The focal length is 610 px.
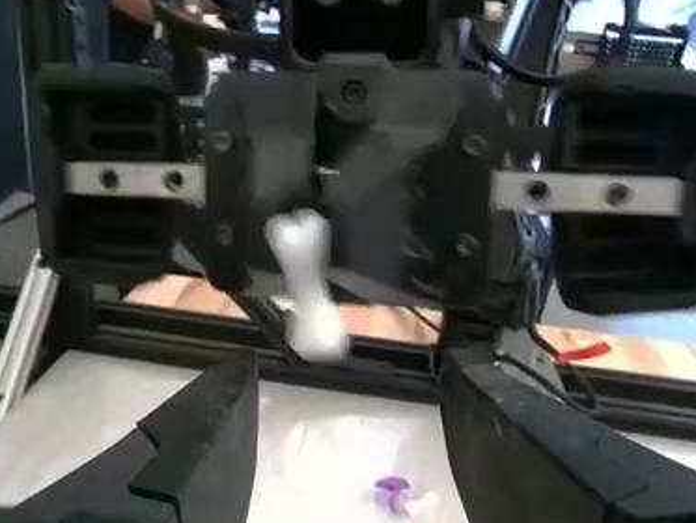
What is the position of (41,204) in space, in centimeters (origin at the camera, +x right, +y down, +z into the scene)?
(-9.0, -1.7, 17.3)

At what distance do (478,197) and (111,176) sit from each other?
0.103m

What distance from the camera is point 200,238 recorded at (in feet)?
0.547

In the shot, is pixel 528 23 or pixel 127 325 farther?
pixel 127 325

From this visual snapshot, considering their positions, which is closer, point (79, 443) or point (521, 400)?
point (521, 400)

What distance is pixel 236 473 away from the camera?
0.268 feet

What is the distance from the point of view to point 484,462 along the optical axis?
0.292 ft

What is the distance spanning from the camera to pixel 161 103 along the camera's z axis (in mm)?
170

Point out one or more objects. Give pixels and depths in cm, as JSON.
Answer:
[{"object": "white bone", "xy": [308, 284], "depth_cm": 14.5}]

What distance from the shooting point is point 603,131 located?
0.164 metres

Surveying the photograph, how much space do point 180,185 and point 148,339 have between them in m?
0.417

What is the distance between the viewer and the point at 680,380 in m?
0.580

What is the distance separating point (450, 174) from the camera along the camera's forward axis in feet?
0.490

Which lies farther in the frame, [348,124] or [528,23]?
[528,23]

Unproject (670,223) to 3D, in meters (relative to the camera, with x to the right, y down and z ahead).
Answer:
(0.085, -0.010, 0.166)

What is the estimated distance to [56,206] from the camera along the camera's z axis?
6.80 inches

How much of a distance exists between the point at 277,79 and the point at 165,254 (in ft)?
0.214

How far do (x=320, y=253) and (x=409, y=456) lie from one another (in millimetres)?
355
